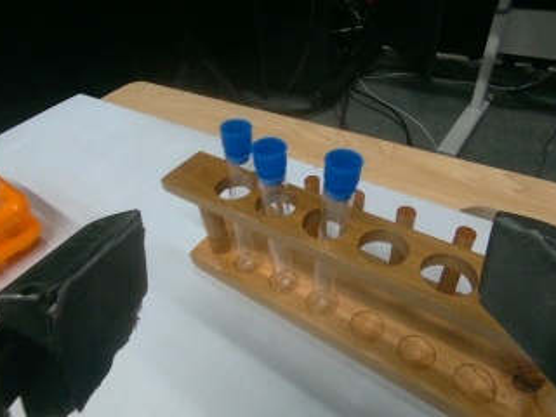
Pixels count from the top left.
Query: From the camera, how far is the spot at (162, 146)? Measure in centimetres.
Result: 42.0
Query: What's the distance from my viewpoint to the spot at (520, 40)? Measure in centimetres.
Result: 133.4
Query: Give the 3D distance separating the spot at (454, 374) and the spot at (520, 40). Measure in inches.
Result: 60.2
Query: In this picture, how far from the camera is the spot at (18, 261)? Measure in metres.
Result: 0.309
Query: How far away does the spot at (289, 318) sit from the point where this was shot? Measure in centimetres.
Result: 24.2
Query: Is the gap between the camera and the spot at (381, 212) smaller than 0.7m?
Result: yes
